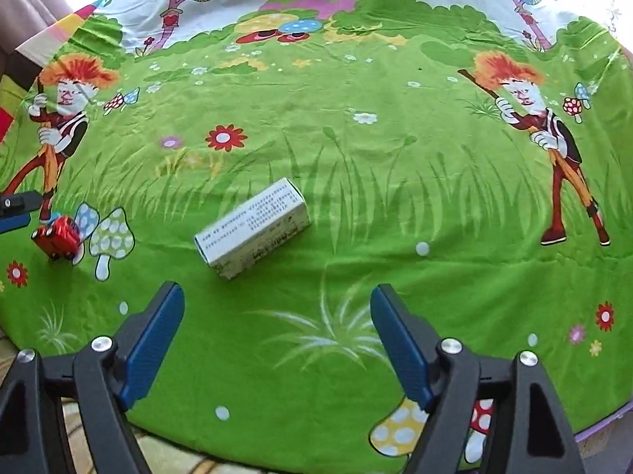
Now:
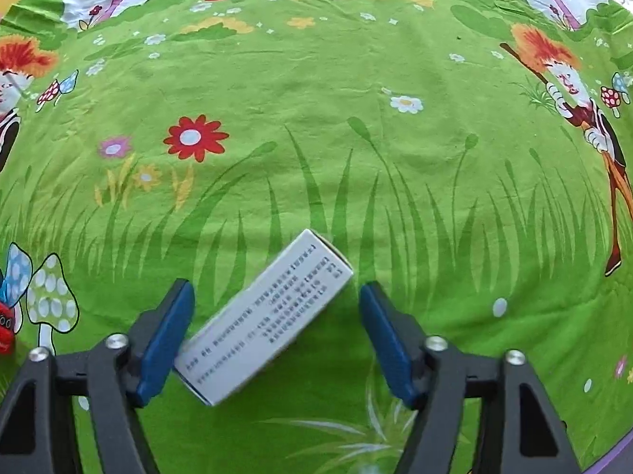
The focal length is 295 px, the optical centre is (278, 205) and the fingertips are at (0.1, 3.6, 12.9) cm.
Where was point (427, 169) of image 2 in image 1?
[372, 157]
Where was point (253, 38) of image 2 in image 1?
[267, 74]
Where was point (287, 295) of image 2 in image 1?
[266, 206]
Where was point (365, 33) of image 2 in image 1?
[345, 70]
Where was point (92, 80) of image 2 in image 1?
[152, 96]
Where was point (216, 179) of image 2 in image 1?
[237, 162]
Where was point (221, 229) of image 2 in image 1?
[238, 190]
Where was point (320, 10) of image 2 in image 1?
[316, 53]
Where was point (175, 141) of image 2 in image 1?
[213, 140]
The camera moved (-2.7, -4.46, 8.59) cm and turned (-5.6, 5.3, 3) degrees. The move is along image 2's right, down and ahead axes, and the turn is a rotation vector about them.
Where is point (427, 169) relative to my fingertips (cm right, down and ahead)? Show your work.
In image 1: (372, 157)
Lens distortion: too large to triangulate
Depth ≈ 14.1 cm
Right of the camera ≈ 7.9 cm
Down from the camera ≈ -1.9 cm
Offset = (right, down, depth) - fingertips = (7.9, -1.9, 14.1) - (0.1, 3.6, 12.9) = (7.8, -5.5, 1.2) cm
Between the fingers? no
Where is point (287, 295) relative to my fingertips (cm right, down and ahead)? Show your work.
In image 1: (266, 206)
Lens distortion: small
Without the rotation = (266, 206) rotated by (5.6, -5.3, -3) degrees = (238, 178)
Shift in y = 178 - 295 = -117 px
Pixels from centre = 178 - 205 = -27 px
Depth = (focal length · move down - pixels from centre · move ahead) / shift = (295 · (-4.46) - (-27) · 8.59) / (-117) = (-1315.7 - (-231.93)) / (-117) = -1083.77 / (-117) = 9.3 cm
Right of the camera = (x - centre x) · depth / focal length = (287 - 278) · 9.3 / 295 = 0.3 cm
Down from the camera = (y - centre y) · depth / focal length = (295 - 205) · 9.3 / 295 = 2.8 cm
Offset = (right, down, depth) - fingertips = (0.3, 2.8, 9.3) - (0.1, 3.6, 12.9) = (0.2, -0.8, -3.6) cm
Between the fingers? maybe
